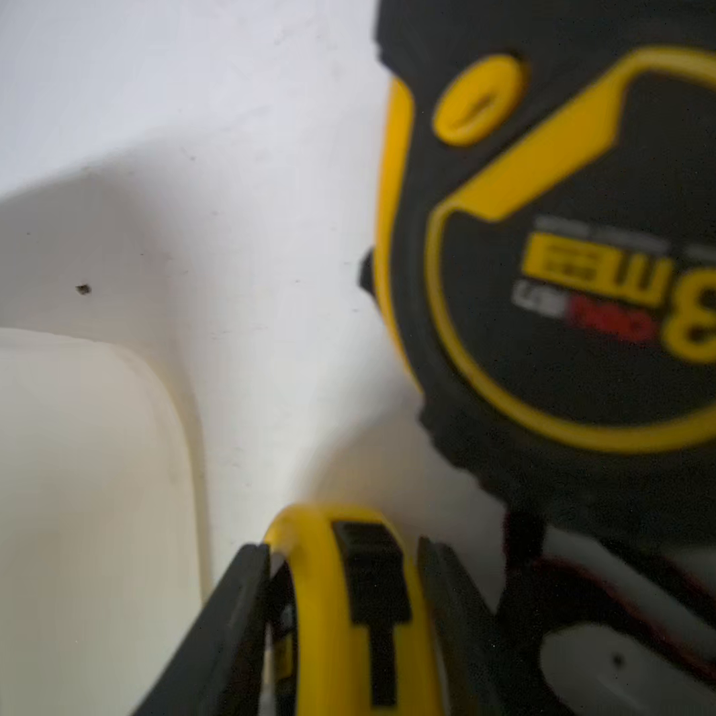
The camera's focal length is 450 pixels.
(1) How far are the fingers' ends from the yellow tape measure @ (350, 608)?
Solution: Looks like 1.4cm.
